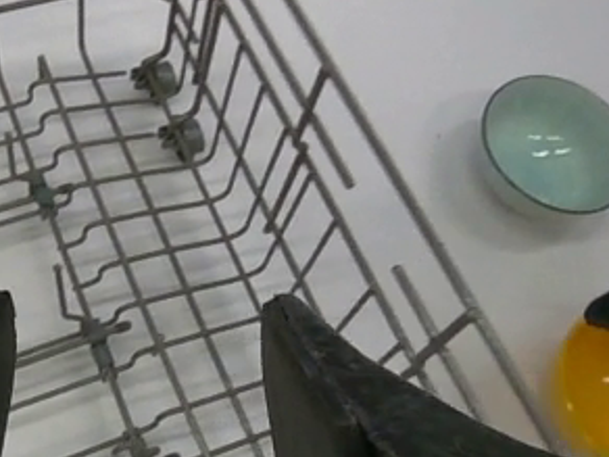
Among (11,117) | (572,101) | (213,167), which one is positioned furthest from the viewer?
(572,101)

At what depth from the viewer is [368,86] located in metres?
0.660

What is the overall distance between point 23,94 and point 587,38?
1.568 ft

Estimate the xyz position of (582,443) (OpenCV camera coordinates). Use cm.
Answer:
(17.5, 13.7, 55.6)

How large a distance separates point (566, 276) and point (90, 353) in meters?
0.350

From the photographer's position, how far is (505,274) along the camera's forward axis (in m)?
0.617

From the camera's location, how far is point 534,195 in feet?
2.085

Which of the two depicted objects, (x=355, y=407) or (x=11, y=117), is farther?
(x=11, y=117)

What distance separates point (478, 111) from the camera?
2.215ft

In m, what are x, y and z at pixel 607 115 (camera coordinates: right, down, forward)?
(0.217, -0.082, 0.631)

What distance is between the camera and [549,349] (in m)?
0.600

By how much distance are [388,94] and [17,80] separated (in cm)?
28.7

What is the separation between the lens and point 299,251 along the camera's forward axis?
580 millimetres

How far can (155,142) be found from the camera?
56.8 centimetres

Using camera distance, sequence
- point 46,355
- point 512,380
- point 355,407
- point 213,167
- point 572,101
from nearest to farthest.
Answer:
point 355,407 < point 512,380 < point 46,355 < point 213,167 < point 572,101

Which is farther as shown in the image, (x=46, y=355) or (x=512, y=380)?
(x=46, y=355)

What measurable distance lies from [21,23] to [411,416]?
22.40 inches

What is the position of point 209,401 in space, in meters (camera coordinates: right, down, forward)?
(-0.058, 0.105, 0.492)

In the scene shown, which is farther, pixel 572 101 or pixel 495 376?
pixel 572 101

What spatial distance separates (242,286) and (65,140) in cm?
16.0

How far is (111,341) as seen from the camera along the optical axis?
0.497 m

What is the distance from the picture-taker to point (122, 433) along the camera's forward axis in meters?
0.476

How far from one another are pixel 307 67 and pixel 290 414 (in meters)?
0.562
